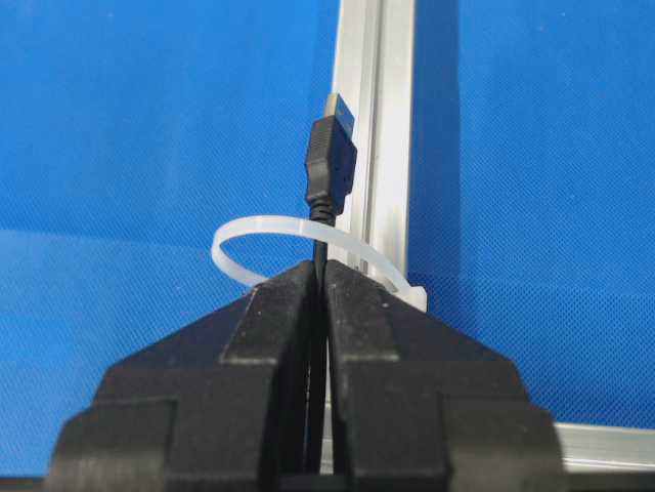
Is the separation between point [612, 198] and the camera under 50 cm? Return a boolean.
True
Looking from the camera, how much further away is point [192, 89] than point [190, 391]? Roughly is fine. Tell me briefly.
19 cm behind.
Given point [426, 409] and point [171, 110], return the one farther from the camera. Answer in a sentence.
Point [171, 110] is farther.
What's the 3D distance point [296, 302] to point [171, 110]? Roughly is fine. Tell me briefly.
Roughly 17 cm.
